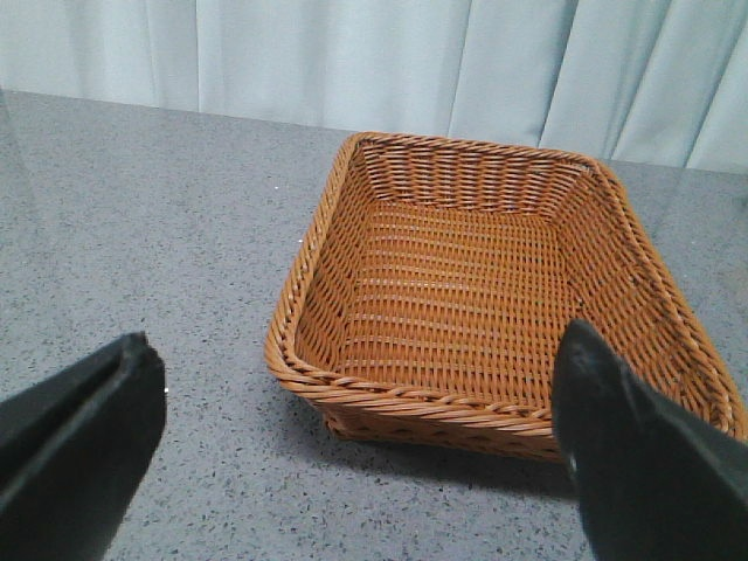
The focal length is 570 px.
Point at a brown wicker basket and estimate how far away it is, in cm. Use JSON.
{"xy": [491, 293], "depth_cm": 43.7}
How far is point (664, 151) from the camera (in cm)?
72.3
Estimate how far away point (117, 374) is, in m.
0.08
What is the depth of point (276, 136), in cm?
69.1
